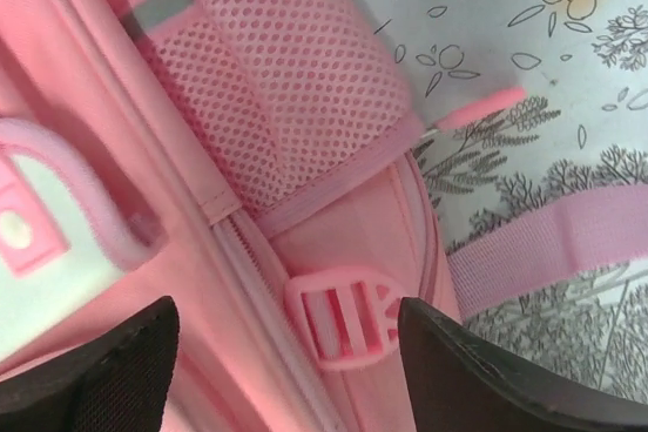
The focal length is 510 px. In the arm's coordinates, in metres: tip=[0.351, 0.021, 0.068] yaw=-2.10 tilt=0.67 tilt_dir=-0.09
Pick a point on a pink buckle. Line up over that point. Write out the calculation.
Pink buckle: at (342, 318)
Where the gripper would land: (309, 288)
Offset right in the image ≈ 0.011 m
Offset up in the image ≈ -0.010 m
Image right, in the arm's axes = (cos(yaw), sin(yaw)) = (cos(-2.10), sin(-2.10)) = (-0.505, -0.863)
Image up, in the arm's axes = (-sin(yaw), cos(yaw)) = (0.863, -0.505)
Move = offset right · image right + offset up · image up = 0.011 · (-0.505, -0.863) + (-0.010) · (0.863, -0.505) = (-0.014, -0.004) m
Goal = tip + move = (0.351, 0.021) + (-0.014, -0.004) = (0.337, 0.017) m
Distance to move = √((-0.014)² + (-0.004)²) = 0.015 m
Lined up already (within 0.02 m)? 0.015 < 0.02, so yes
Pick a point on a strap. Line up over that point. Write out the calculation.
Strap: at (601, 236)
Where the gripper would land: (309, 288)
Offset right in the image ≈ 0.091 m
Offset up in the image ≈ 0.015 m
Image right, in the arm's axes = (cos(yaw), sin(yaw)) = (cos(-2.10), sin(-2.10)) = (-0.505, -0.863)
Image up, in the arm's axes = (-sin(yaw), cos(yaw)) = (0.863, -0.505)
Move = offset right · image right + offset up · image up = 0.091 · (-0.505, -0.863) + 0.015 · (0.863, -0.505) = (-0.033, -0.086) m
Goal = tip + move = (0.351, 0.021) + (-0.033, -0.086) = (0.318, -0.065) m
Distance to move = √((-0.033)² + (-0.086)²) = 0.092 m
Lined up already (within 0.02 m)? 0.092 ≥ 0.02, so no
